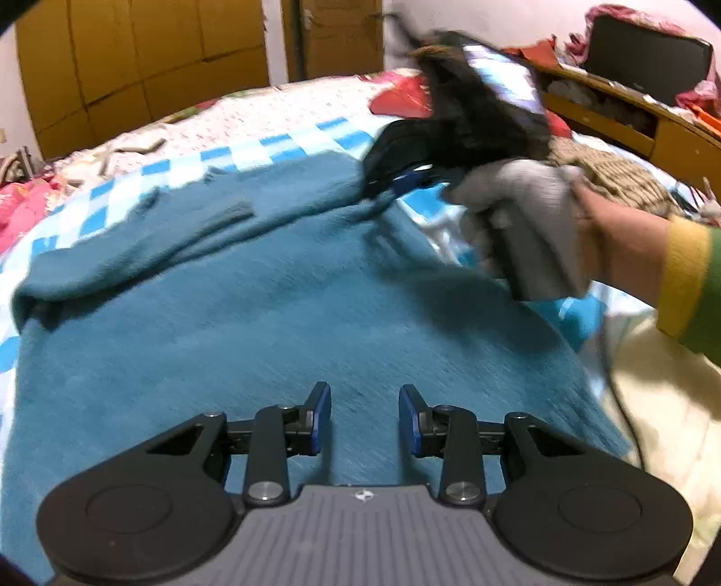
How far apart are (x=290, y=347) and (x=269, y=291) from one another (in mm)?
66

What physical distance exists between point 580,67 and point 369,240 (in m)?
1.713

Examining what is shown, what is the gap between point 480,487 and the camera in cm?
6.1

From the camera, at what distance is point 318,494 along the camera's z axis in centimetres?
6.0

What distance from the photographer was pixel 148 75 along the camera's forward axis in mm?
1329

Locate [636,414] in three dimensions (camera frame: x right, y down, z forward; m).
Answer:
(0.160, 0.059, 0.142)

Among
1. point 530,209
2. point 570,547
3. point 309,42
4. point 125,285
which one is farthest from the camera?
point 309,42

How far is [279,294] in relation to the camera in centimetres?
25.7

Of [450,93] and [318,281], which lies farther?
[318,281]

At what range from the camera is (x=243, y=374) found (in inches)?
7.72

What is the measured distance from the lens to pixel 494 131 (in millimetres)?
167

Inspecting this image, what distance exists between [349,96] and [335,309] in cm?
79.8

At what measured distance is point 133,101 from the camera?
1.392 meters

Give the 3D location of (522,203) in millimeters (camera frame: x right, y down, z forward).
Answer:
(87, -60, 163)

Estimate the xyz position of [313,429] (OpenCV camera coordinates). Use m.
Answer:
(-0.016, 0.036, 0.099)

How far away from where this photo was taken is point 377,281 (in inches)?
10.26

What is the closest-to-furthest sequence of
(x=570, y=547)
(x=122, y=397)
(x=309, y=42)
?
(x=570, y=547)
(x=122, y=397)
(x=309, y=42)

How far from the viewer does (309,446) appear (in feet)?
0.320

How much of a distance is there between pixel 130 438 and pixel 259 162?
0.439 meters

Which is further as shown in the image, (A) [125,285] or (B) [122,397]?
(A) [125,285]

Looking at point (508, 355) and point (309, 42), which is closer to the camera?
point (508, 355)

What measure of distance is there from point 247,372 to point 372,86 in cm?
101.2

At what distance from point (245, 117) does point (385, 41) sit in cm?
254.9
